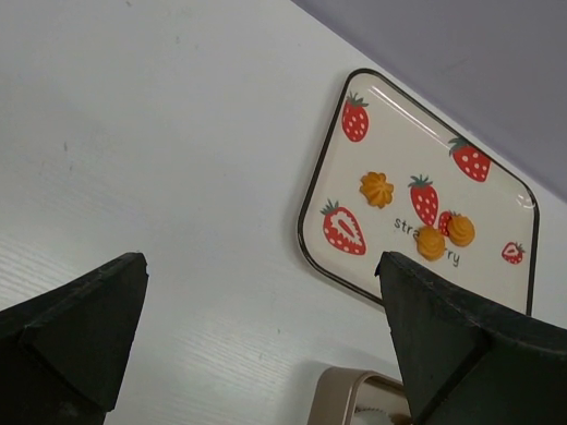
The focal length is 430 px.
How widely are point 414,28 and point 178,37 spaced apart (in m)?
0.27

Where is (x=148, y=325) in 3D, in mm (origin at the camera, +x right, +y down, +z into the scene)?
(-109, 91, 341)

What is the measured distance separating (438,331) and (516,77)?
51.7 centimetres

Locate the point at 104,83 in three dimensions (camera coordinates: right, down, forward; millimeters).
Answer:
(-158, -113, 371)

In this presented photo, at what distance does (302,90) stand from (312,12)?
111 mm

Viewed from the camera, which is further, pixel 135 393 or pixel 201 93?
pixel 201 93

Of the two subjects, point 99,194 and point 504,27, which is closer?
point 99,194

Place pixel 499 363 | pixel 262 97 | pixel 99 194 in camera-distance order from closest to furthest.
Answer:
pixel 499 363 → pixel 99 194 → pixel 262 97

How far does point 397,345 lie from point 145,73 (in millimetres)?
350

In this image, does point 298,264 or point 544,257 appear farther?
point 544,257

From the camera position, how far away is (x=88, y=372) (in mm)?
105

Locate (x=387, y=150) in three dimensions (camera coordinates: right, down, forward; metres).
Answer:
(0.124, -0.074, 0.511)

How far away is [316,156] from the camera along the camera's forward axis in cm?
46.0

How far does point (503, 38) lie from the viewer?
1.549 ft

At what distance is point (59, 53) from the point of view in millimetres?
359

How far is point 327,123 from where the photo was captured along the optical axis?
1.570 ft

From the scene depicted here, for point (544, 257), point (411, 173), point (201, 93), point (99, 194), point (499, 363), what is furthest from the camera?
point (544, 257)

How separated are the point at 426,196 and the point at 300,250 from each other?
19.7 centimetres

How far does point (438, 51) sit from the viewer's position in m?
0.51

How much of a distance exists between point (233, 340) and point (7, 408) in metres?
0.31

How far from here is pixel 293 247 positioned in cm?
42.1

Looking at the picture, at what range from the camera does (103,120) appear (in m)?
0.36

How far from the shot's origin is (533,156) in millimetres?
620
